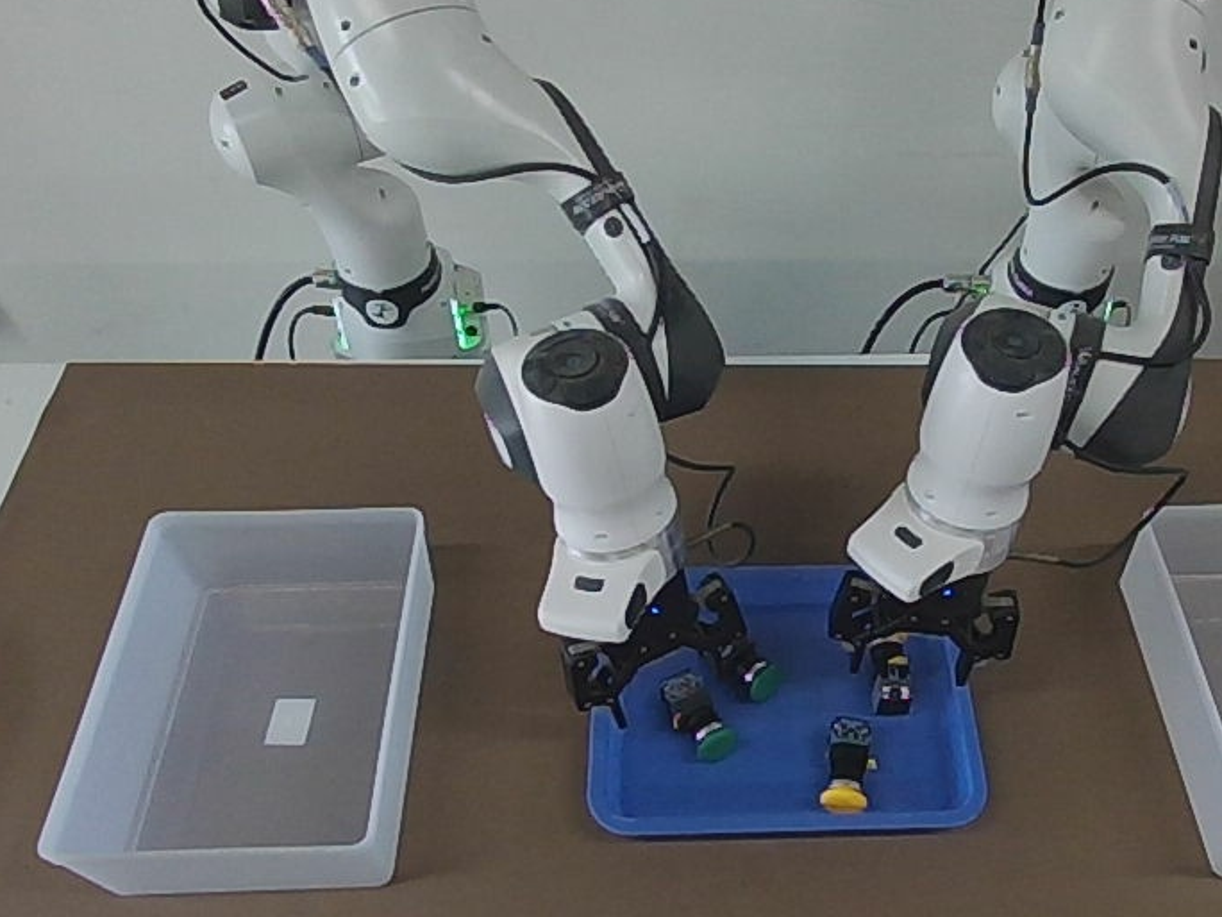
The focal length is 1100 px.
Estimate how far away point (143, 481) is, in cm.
112.6
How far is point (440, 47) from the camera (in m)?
0.723
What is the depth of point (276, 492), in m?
1.123
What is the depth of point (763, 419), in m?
1.200
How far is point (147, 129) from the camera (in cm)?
165.7
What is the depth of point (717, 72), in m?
1.625
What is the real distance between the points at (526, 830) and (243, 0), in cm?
65.9
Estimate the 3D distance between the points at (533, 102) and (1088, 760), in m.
0.697
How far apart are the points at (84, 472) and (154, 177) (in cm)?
82.2
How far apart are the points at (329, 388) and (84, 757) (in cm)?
50.3
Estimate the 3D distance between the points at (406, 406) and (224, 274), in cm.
90.2
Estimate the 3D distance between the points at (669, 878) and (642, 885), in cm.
2.2
